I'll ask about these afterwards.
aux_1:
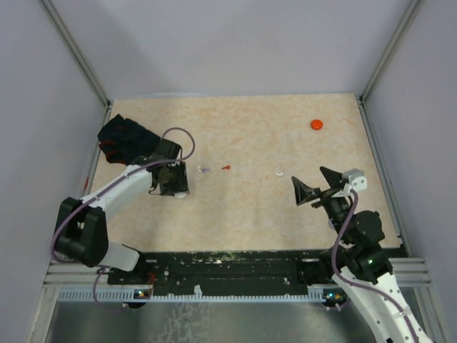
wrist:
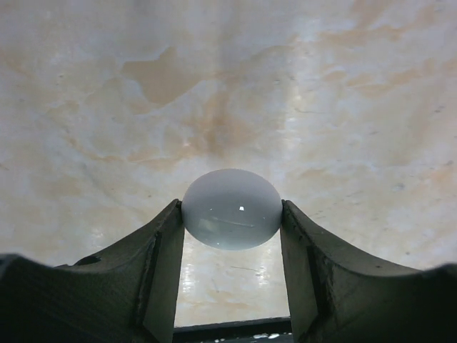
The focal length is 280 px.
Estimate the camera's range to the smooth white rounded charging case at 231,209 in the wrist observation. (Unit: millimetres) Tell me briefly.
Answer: That's 125 mm.
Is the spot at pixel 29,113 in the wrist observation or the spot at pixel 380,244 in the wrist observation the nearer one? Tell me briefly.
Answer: The spot at pixel 29,113 in the wrist observation is the nearer one.
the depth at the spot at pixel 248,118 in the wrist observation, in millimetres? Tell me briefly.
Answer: 179 mm, roughly.
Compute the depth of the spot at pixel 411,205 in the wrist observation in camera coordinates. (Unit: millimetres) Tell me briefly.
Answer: About 240 mm.
